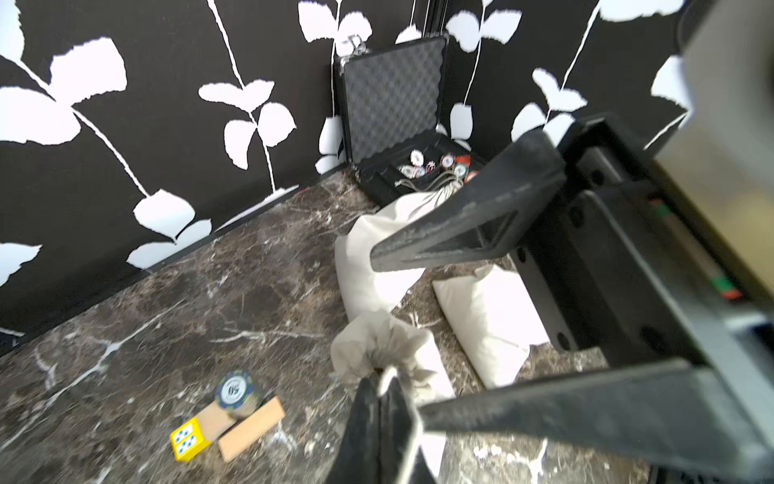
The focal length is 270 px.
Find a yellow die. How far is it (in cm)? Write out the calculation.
Position in the image: (189, 442)
Opposite edges: (179, 427), (196, 454)
Span in pixels = √((196 − 179)² + (454 − 427)²) = 32 px
Real span ≈ 3.6 cm
Distance from the camera = focal length × real span ÷ span in pixels = 270 × 3.6 ÷ 32 = 30.4 cm
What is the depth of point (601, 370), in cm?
7.1
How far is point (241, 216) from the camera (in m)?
0.576
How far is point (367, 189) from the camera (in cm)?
61.0
